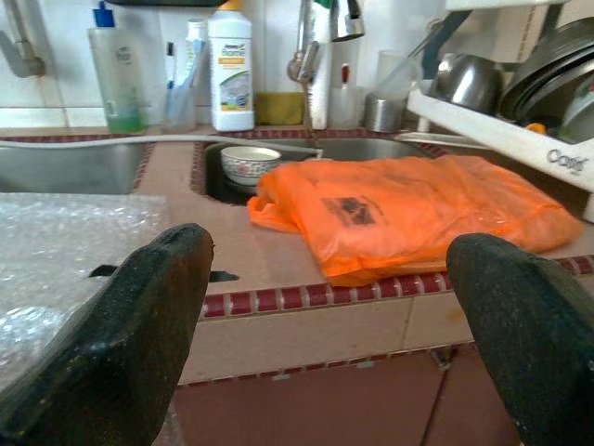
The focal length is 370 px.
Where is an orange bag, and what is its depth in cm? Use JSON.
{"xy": [407, 218], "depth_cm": 31.3}
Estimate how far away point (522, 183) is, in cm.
39.9
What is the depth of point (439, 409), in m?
0.493
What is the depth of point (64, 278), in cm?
27.1
